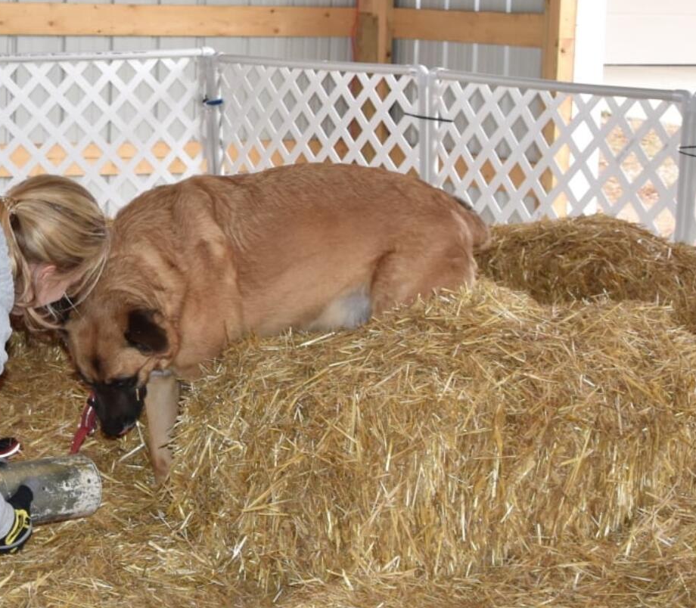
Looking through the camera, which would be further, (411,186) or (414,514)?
(411,186)

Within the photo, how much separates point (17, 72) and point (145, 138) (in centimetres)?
116

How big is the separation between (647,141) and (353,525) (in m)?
11.1

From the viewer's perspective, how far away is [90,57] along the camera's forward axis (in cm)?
874

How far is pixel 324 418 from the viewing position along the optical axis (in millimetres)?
3792

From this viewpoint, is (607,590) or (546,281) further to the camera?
(546,281)

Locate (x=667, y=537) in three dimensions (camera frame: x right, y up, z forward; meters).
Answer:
(0.99, -0.72, 3.80)

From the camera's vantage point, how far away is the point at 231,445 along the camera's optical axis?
3938mm

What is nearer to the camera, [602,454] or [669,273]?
[602,454]

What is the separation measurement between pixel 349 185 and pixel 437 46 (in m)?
5.68

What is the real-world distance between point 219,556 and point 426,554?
2.18 ft

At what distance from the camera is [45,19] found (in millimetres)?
9680

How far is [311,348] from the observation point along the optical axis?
163 inches

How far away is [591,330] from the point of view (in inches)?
167

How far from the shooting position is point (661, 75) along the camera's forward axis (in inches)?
669

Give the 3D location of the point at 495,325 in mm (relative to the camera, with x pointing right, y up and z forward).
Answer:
(497, -72, 4121)

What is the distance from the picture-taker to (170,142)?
30.7ft

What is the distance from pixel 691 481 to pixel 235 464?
59.2 inches

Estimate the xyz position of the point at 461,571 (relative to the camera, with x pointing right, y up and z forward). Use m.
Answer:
(0.35, -0.82, 3.75)

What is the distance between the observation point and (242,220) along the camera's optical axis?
14.9 ft

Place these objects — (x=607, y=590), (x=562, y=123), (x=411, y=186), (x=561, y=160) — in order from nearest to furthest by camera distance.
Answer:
(x=607, y=590), (x=411, y=186), (x=562, y=123), (x=561, y=160)

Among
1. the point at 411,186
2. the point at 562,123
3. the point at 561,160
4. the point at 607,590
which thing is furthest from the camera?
the point at 561,160

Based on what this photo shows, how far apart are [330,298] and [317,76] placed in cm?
439
